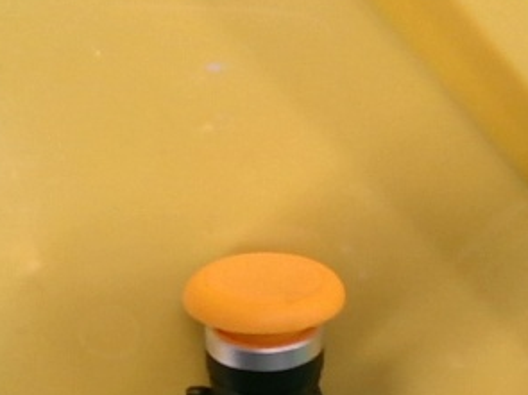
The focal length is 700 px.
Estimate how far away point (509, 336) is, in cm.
19.7
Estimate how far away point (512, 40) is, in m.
0.153
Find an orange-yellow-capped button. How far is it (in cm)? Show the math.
Pixel: (247, 295)
Edge pixels: (183, 294), (344, 294)
Size in pixels = 344 - 183 = 161 px
Physical size ≈ 3.8 cm
Depth = focal length × physical size / size in pixels = 700 × 3.8 / 161 = 16.5 cm
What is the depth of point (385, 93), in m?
0.177
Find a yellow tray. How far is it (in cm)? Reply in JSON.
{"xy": [56, 56], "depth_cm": 16.8}
